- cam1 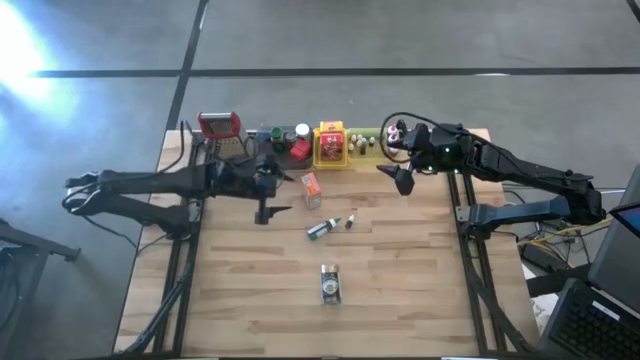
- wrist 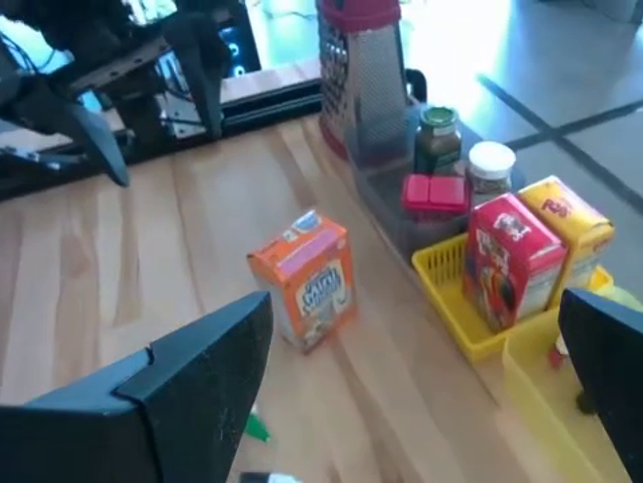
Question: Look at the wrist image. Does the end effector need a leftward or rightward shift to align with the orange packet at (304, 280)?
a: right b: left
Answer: b

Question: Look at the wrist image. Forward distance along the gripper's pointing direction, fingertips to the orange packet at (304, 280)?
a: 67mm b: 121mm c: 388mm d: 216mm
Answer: d

